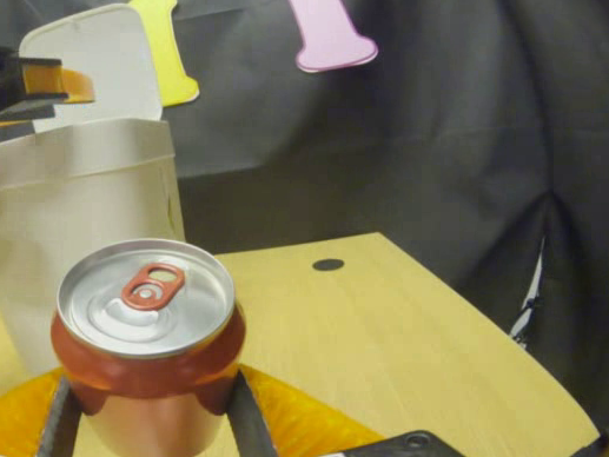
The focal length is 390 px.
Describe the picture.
A gripper with orange and black fingers holds a reddish can over a light wooden table, with a pale lidded bin on the left and a dark cloth behind.
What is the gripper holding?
The gripper is holding a drink can with a silver top.
How far is the wooden table seen at column 405, row 358 from me, looking through this camera? Roughly is fine. Use a full sentence.
Seen from the camera, the wooden table seen at column 405, row 358 lies at a depth of 0.35 m.
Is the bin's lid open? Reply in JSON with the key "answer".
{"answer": "yes"}
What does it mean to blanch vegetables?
Boil briefly, then cool in ice water.
